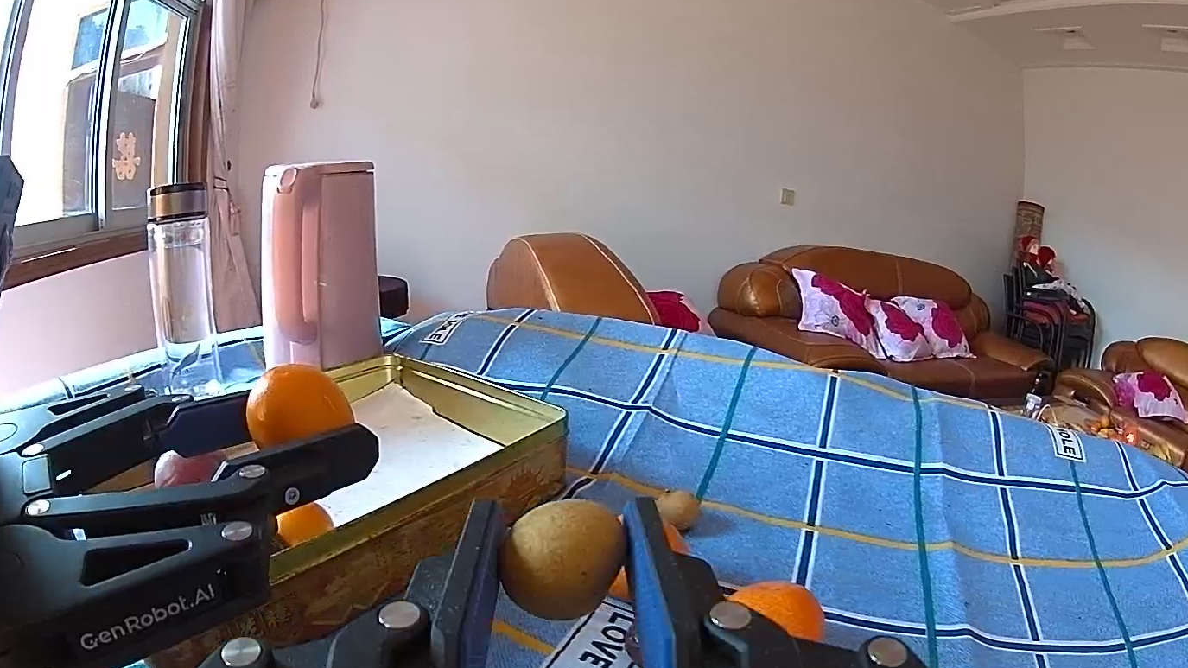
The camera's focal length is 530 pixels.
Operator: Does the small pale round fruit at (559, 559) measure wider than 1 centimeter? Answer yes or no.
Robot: yes
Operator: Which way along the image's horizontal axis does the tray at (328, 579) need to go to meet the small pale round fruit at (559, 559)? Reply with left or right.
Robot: right
